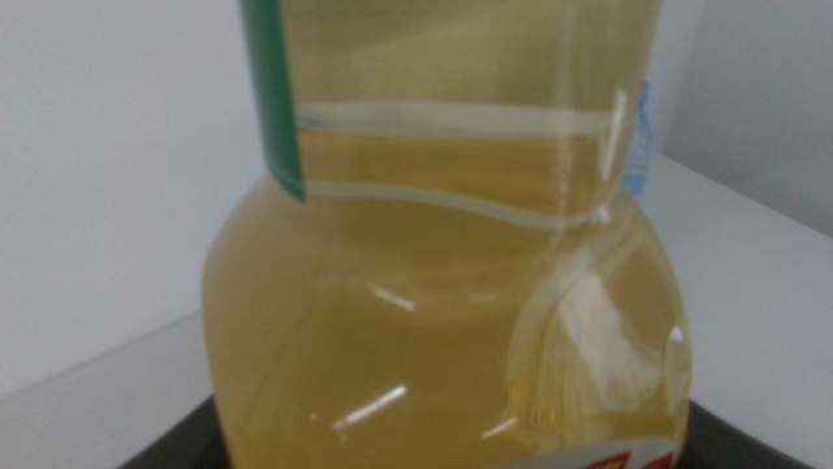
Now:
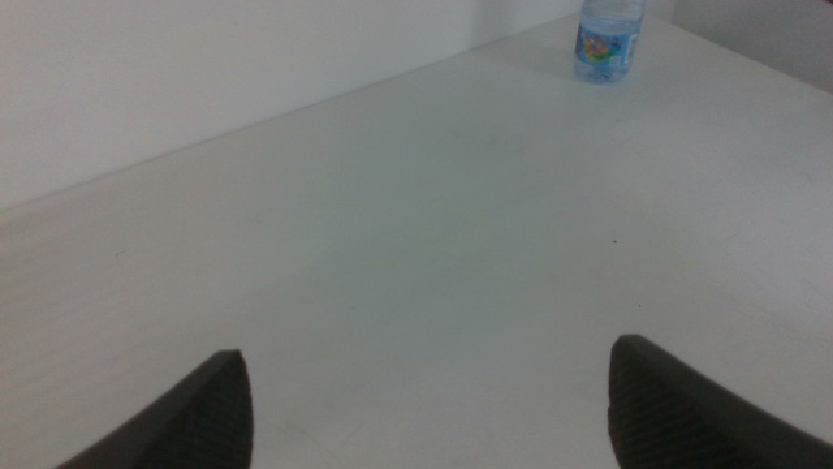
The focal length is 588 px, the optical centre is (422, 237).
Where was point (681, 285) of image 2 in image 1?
out of view
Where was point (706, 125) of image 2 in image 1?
[753, 321]
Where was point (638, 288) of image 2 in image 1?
out of view
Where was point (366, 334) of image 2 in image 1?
out of view
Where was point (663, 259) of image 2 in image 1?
out of view
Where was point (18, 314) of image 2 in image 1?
out of view
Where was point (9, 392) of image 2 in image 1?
out of view
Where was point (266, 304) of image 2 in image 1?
out of view
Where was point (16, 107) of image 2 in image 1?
out of view
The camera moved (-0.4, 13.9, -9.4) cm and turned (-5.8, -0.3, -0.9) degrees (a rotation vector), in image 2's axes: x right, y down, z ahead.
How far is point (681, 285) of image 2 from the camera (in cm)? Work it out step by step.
Same point in image 1: out of view, so can't triangulate
Depth ≈ 45.1 cm
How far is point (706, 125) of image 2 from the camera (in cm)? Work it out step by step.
Same point in image 1: (753, 321)
Lens distortion: small
Without the rotation = (753, 321) rotated by (5.8, 0.3, 0.9) degrees = (753, 266)
Shift in y = 266 − 125 = 141 px
Pixels from centre = 266 − 237 = 29 px
Depth = (focal length × move down − pixels from centre × move ahead) ÷ shift = (588 × 13.9 − 29 × (-9.4)) ÷ 141 = (8173.2 − (-272.6)) ÷ 141 = 8445.8 ÷ 141 = 59.9 cm
